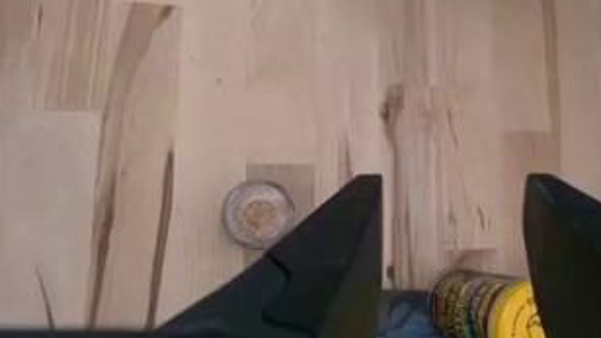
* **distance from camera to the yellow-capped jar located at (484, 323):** 32.5 cm
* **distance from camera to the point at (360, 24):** 43.8 cm
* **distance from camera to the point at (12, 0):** 40.9 cm
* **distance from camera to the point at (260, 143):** 41.8 cm
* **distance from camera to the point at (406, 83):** 43.7 cm
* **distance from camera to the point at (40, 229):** 39.4 cm
